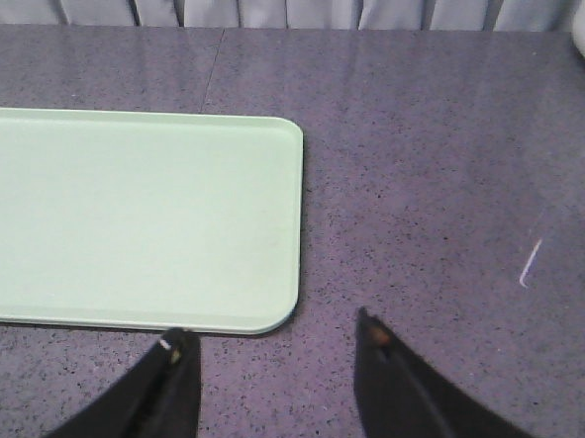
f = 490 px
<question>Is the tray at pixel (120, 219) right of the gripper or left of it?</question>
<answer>left</answer>
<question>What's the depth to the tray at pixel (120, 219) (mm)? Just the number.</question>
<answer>416</answer>
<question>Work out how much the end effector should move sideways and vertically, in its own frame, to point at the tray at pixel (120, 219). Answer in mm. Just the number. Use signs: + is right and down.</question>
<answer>(-129, 70)</answer>
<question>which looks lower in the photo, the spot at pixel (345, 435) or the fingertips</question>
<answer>the spot at pixel (345, 435)</answer>
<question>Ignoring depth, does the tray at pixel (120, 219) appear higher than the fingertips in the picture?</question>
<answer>yes</answer>
